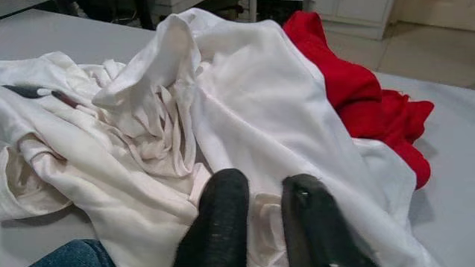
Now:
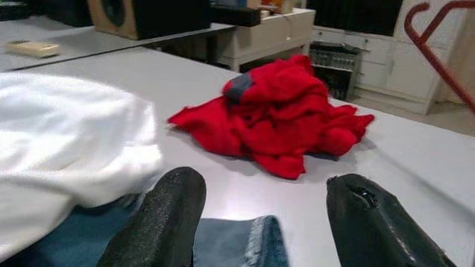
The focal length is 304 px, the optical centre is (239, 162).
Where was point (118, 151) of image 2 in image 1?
out of view
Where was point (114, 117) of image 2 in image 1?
out of view
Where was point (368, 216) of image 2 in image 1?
on the gripper
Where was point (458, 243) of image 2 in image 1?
out of view
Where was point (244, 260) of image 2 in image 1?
out of view
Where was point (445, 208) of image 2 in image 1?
out of view
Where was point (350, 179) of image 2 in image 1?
on the gripper
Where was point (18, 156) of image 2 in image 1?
out of view
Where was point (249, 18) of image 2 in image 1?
out of view
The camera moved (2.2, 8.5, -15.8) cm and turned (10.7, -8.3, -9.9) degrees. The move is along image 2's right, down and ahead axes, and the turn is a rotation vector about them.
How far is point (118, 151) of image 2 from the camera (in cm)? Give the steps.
In image 1: out of view, so can't triangulate
Depth ≈ 21.4 cm
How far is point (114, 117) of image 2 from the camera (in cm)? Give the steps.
In image 1: out of view, so can't triangulate
Depth ≈ 22.1 cm
